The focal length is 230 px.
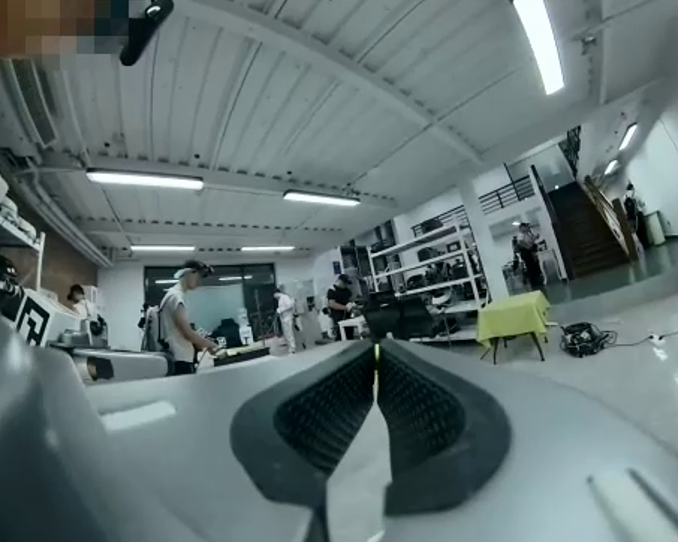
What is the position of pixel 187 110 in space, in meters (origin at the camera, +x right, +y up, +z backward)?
(-1.476, 1.396, -1.635)

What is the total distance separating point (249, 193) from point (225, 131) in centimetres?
139.4

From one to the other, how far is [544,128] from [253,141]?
3.96 metres

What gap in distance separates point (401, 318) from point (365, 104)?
2537mm

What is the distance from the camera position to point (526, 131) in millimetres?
2227

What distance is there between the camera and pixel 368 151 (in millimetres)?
2686

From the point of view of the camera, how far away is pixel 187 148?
2.14 m

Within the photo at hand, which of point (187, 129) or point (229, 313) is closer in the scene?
point (187, 129)

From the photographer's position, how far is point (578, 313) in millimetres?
2053

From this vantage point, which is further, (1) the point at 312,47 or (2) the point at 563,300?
(2) the point at 563,300

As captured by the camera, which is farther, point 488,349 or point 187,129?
point 488,349

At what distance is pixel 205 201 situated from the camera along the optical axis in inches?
131.90

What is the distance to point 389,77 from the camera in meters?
1.55

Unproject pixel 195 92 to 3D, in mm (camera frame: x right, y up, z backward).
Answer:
(-1317, 1446, -1465)

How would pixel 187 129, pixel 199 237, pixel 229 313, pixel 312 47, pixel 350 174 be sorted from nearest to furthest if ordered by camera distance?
pixel 312 47 < pixel 187 129 < pixel 350 174 < pixel 199 237 < pixel 229 313

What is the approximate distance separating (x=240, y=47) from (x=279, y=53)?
0.30m

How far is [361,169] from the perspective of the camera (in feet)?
10.21

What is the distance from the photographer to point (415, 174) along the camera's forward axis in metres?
3.42

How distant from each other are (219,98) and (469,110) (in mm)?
2676

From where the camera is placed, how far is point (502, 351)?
95.58 inches

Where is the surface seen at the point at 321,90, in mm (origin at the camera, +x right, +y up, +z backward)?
(-223, 1603, -1673)

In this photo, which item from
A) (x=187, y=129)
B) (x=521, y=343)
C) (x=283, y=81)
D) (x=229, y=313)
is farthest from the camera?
(x=229, y=313)

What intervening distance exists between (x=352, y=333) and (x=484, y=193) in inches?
288.72
